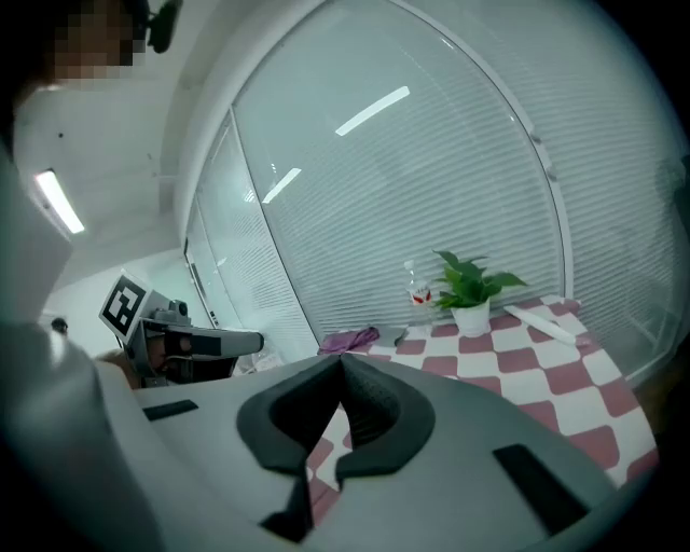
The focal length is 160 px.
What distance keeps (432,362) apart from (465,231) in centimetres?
37.9

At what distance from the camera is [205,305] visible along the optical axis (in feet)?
8.38

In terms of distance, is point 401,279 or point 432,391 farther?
point 401,279

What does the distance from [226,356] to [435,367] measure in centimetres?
40.9

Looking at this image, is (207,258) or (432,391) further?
(207,258)

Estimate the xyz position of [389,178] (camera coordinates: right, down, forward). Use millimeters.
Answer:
(151, -311, 477)

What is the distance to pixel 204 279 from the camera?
1954mm

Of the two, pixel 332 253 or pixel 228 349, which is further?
pixel 332 253

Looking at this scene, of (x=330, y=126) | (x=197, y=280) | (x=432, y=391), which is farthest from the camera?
(x=197, y=280)

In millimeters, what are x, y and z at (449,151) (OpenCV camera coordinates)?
(308, -357, 359)

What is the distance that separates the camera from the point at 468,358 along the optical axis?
293 mm

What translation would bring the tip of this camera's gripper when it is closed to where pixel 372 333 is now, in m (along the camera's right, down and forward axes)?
(0.112, 0.167, 0.461)

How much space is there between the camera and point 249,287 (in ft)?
3.74

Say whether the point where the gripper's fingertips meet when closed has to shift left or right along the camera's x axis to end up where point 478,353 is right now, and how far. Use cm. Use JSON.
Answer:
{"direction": "right", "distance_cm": 31.9}

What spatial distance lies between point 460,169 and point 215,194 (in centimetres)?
167.1

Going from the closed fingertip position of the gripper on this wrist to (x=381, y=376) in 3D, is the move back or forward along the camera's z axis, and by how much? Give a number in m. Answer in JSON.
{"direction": "back", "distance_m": 0.035}

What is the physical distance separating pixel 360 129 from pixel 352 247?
437 mm

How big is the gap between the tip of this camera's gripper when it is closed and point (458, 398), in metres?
0.08

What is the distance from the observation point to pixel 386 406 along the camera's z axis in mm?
60

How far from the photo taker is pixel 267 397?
53mm

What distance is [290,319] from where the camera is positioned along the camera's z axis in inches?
37.63

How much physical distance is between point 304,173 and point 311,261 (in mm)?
399

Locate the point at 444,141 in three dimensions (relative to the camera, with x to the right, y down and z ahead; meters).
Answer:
(0.298, -0.389, 0.354)

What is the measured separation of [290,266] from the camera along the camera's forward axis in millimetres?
842

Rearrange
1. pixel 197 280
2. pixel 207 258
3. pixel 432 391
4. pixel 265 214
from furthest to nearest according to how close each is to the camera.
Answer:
pixel 197 280, pixel 207 258, pixel 265 214, pixel 432 391

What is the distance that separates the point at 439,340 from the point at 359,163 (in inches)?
24.60

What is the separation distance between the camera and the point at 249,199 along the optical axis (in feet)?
2.80
